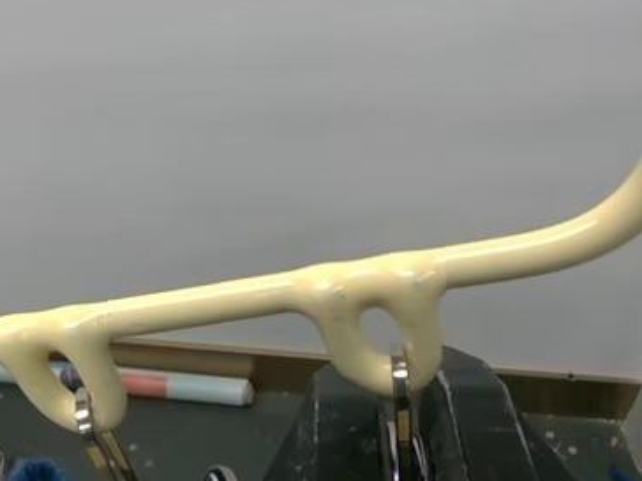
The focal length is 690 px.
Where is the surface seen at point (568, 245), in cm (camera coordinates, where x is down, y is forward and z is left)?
(0.1, 7.4, -2.7)

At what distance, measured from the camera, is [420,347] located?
77mm

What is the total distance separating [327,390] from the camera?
0.077 m

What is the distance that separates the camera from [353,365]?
2.99 inches

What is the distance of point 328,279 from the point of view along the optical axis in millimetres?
75

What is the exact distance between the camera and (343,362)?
0.076 metres

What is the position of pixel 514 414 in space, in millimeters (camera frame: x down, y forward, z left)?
(19, 72, -21)

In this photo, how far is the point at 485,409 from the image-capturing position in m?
0.072

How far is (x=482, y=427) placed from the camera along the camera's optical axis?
7.0cm

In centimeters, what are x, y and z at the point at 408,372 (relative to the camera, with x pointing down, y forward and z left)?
(1.5, 7.7, -1.0)

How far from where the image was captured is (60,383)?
0.079 m

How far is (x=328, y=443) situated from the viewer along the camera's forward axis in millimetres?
70

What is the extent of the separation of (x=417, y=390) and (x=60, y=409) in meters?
0.042
